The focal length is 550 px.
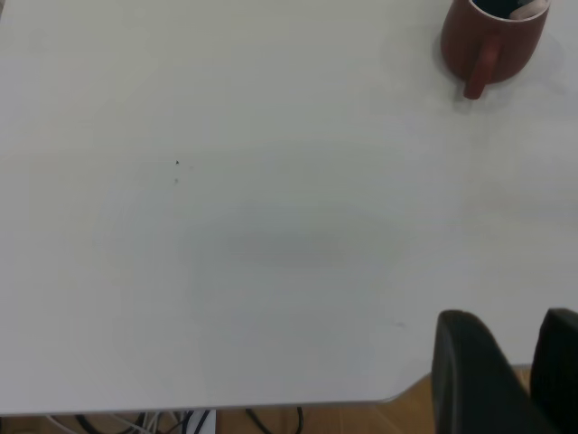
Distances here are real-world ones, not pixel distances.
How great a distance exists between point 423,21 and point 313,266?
31.6cm

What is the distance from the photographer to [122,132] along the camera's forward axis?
1.845 feet

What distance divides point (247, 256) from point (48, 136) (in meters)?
0.243

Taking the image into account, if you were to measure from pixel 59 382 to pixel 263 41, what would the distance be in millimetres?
398

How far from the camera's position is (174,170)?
21.35 inches

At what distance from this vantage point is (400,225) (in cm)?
51.3

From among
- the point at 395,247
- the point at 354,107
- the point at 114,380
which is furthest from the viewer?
the point at 354,107

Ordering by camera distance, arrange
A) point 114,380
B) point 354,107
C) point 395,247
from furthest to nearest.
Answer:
1. point 354,107
2. point 395,247
3. point 114,380

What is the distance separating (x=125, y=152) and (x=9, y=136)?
0.120 metres

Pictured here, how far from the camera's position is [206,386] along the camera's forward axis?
453 mm

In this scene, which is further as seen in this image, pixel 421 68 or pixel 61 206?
pixel 421 68

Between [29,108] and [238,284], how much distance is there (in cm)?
29.6

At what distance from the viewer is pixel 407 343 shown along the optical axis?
46.5cm

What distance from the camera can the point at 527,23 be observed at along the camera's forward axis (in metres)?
0.498

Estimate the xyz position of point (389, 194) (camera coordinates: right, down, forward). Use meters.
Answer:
(0.090, -0.027, 0.527)

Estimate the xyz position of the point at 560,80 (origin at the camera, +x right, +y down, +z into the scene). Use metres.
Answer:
(0.276, -0.149, 0.581)

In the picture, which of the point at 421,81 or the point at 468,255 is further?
the point at 421,81

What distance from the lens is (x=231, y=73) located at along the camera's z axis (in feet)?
1.945

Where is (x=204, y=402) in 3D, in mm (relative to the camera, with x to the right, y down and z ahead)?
(-73, 144, 448)

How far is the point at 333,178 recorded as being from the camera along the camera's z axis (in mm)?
535

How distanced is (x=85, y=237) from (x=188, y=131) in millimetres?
144

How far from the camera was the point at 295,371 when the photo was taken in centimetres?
45.7
